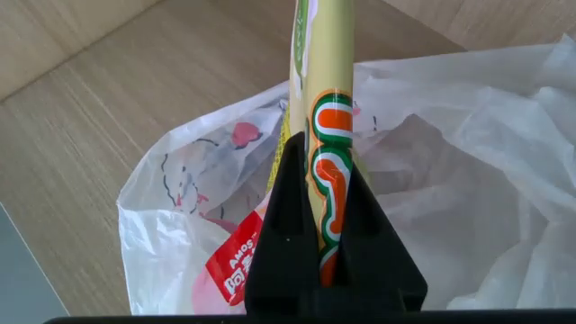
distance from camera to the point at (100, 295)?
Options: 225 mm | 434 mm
225 mm
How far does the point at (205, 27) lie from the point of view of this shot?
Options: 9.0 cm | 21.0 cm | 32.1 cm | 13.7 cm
32.1 cm
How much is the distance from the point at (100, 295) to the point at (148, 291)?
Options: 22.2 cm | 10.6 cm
10.6 cm
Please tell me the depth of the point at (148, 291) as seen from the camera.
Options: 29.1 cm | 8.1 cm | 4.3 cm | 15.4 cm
15.4 cm
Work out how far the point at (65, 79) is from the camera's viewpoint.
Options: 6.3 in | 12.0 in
12.0 in
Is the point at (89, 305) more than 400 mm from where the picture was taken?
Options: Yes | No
No
